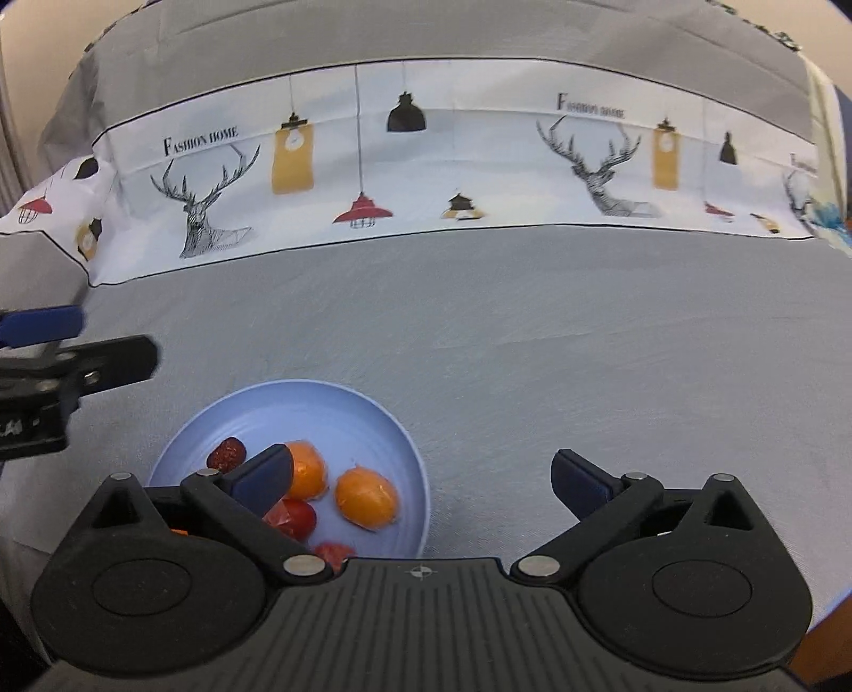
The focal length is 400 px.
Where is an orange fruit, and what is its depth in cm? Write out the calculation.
Position in the image: (365, 496)
Edge pixels: (337, 483), (397, 513)
Apparent span = √((397 - 337)² + (513 - 483)²) = 67 px
Real span ≈ 4.0 cm
Distance from the camera = focal length · real span / apparent span = 400 · 4.0 / 67 = 23.9 cm
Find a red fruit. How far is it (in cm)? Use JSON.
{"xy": [294, 517], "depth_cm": 21.7}
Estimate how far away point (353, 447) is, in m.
0.274
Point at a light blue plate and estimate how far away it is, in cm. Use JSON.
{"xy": [347, 426], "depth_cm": 28.5}
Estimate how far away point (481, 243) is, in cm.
46.7
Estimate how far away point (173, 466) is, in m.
0.248
